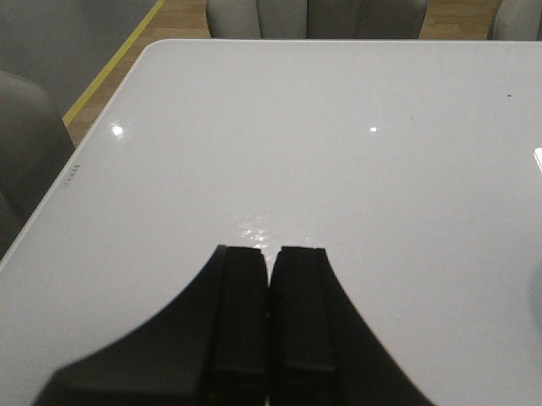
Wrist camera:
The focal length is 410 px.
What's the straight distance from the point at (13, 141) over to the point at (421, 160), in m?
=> 0.607 m.
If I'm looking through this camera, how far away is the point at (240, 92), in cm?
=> 67.4 cm.
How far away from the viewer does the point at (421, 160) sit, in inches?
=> 21.3 in.
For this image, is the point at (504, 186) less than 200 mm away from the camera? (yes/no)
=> No.
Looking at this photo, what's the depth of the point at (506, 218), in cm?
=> 46.6 cm.
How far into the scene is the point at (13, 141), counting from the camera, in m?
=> 0.651 m.
